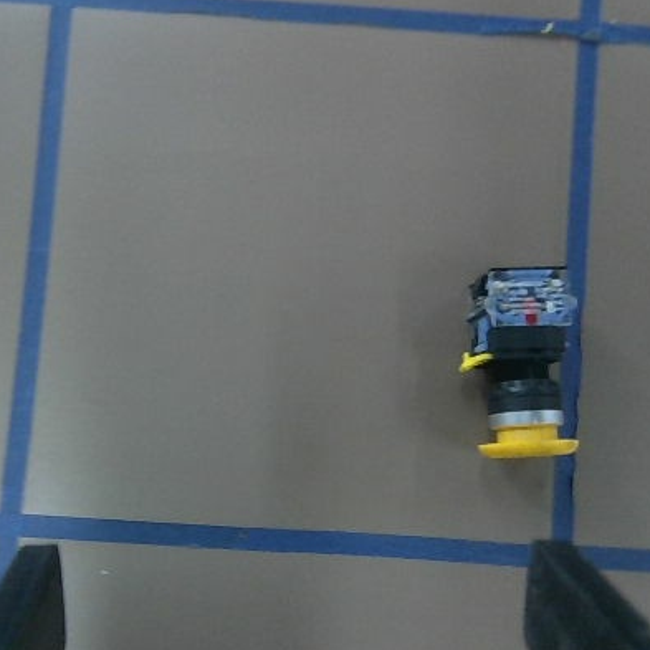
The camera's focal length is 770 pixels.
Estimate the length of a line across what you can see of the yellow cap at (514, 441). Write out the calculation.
True size ≈ 3.9 cm
Endpoints: (483, 444), (569, 438)
Apparent size = √((569 - 483)² + (444 - 438)²) = 86 px
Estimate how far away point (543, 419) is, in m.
0.313
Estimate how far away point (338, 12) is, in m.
0.356
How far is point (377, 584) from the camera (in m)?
0.336
